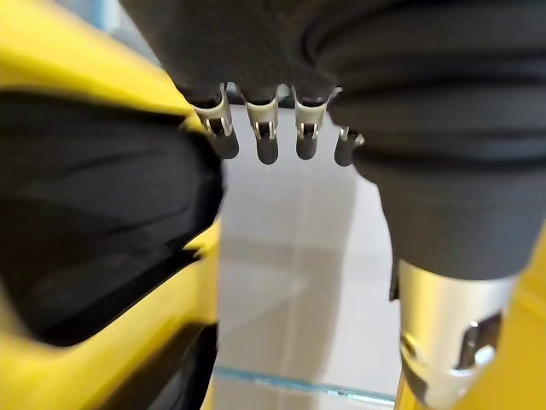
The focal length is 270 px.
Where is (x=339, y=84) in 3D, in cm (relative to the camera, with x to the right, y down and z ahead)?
(1.5, -3.3, 6.5)

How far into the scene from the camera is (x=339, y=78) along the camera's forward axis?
0.063 metres

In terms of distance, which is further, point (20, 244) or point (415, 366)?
point (20, 244)

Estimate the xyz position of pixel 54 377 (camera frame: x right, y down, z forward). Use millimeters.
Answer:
(-119, 84, 141)

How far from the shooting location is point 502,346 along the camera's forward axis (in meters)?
0.226

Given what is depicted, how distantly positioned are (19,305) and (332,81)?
7.19 inches

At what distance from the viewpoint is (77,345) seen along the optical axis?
152 mm

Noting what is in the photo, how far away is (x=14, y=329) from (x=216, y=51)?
162 mm

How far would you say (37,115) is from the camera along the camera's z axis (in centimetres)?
16.1

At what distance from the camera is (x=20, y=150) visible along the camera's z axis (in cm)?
15.4

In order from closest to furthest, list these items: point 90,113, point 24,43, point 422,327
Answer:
point 422,327 → point 24,43 → point 90,113

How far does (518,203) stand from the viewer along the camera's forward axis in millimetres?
54

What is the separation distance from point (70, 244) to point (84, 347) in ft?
0.210

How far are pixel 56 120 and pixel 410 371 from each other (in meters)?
0.233

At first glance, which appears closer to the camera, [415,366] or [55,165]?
[415,366]

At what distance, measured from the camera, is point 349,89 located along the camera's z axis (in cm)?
6.3

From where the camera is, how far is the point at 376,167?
6.6 cm

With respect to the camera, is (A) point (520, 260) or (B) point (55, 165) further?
(B) point (55, 165)

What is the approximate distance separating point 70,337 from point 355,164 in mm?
180

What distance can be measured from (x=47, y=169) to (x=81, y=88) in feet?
0.182

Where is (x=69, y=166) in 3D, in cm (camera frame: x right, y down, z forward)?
(-13.8, -3.5, 17.7)

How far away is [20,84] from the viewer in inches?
5.78

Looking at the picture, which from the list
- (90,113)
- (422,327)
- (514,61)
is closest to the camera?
(514,61)
